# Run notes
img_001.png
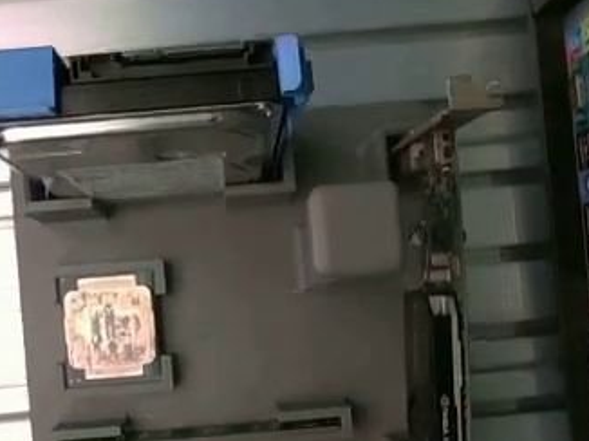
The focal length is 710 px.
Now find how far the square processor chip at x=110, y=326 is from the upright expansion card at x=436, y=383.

0.156 m

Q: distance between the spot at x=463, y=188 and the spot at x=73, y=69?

0.228 m

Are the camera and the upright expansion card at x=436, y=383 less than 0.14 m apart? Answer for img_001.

nope

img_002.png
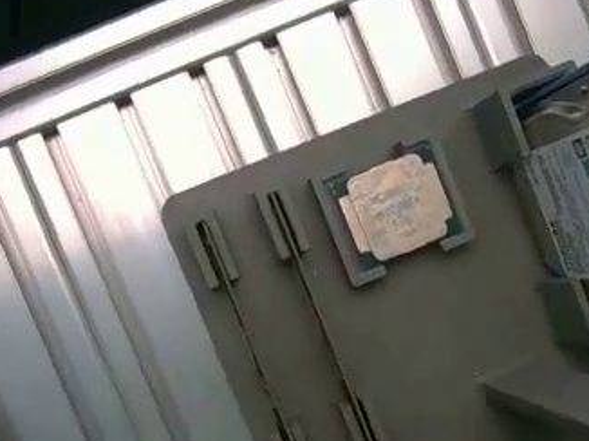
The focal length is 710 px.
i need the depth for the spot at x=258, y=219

0.354 m

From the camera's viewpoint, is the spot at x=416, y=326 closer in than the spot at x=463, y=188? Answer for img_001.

yep

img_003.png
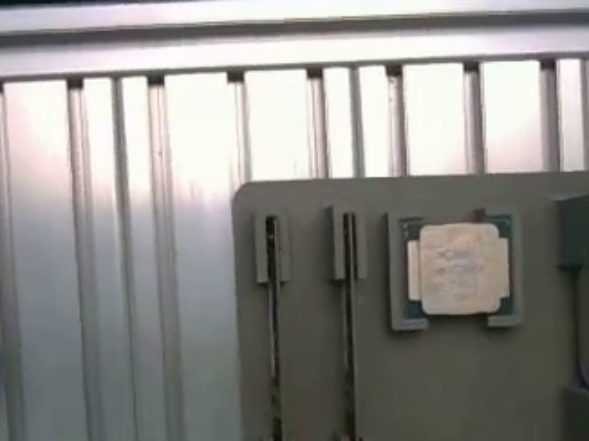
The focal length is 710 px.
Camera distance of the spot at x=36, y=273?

0.346 m

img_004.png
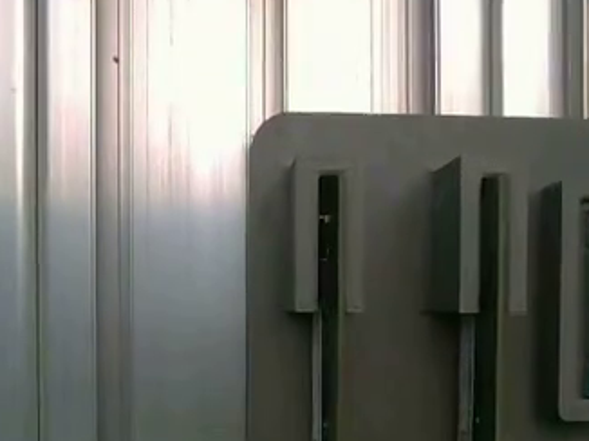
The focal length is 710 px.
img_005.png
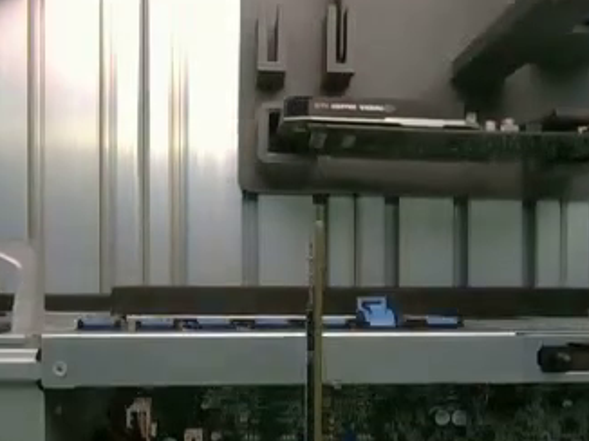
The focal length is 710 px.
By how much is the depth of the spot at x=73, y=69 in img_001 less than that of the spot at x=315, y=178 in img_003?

0.142 m

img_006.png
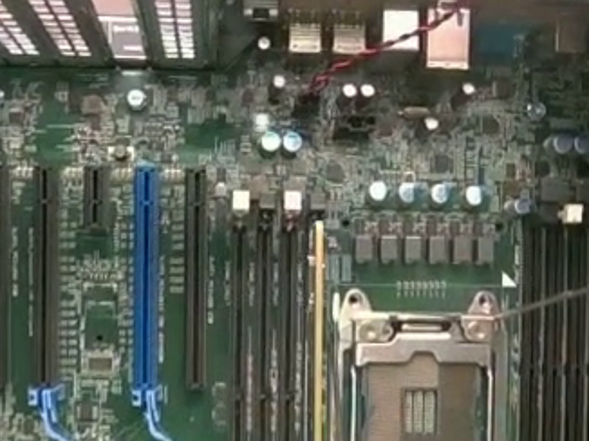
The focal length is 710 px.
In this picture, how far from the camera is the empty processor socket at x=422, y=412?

0.300 m

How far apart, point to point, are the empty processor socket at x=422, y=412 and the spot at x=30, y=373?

0.166 m

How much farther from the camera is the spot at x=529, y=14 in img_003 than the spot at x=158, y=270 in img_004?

0.203 m

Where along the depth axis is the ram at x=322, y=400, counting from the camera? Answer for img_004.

0.163 m

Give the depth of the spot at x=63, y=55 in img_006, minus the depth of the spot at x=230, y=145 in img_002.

-0.082 m

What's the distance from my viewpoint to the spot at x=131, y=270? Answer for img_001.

0.344 m

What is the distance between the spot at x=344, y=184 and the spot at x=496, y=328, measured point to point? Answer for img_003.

0.104 m

